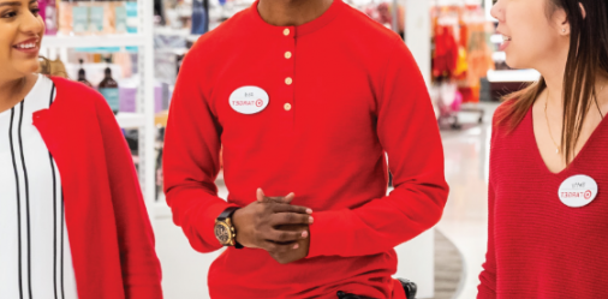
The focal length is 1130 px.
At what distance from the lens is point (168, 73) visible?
19.3ft

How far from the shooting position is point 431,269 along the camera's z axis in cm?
556

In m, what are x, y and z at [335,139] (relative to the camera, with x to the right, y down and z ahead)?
(0.05, -0.02, 1.85)

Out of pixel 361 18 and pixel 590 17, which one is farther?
pixel 361 18

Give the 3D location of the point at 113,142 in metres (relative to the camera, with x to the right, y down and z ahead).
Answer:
(-0.33, -0.01, 1.94)

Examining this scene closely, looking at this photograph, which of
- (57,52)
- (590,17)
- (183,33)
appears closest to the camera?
(590,17)

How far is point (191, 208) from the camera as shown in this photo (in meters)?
1.87

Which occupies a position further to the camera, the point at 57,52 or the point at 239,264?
the point at 57,52

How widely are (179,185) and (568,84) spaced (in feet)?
2.30

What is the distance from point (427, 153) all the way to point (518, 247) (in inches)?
11.9

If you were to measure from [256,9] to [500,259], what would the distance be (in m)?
0.62

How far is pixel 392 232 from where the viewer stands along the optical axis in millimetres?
1817

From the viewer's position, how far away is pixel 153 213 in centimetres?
492

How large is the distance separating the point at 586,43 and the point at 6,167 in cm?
93

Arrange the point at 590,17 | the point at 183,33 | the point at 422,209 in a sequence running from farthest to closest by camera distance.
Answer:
the point at 183,33 > the point at 422,209 > the point at 590,17

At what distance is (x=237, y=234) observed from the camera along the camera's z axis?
1.78 m

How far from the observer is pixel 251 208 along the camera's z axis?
1756 mm

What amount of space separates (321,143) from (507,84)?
37.4 feet

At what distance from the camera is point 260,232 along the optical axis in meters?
1.74

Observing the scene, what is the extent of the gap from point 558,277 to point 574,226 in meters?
0.08

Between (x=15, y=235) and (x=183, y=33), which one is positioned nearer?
(x=15, y=235)

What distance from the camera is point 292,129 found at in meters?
1.85

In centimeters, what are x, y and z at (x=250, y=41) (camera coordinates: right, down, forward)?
(-9, -18, 190)
